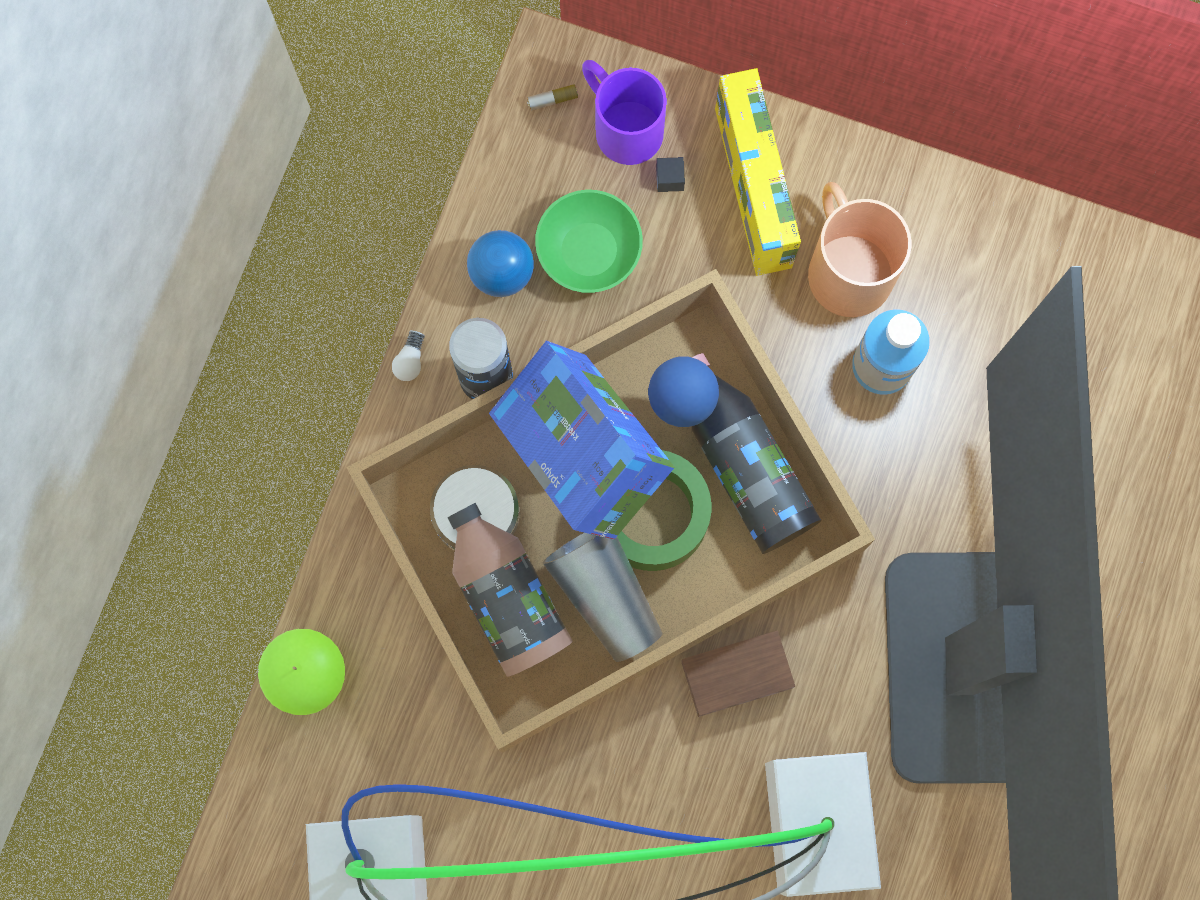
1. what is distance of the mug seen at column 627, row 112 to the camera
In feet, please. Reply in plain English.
The camera is 6.4 feet from the mug seen at column 627, row 112.
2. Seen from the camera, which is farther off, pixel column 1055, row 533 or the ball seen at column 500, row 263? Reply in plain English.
The ball seen at column 500, row 263 sits farther back.
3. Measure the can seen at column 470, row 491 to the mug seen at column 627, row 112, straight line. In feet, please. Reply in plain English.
I'd say 1.4 feet.
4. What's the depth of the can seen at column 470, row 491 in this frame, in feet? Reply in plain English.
6.0 feet or so.
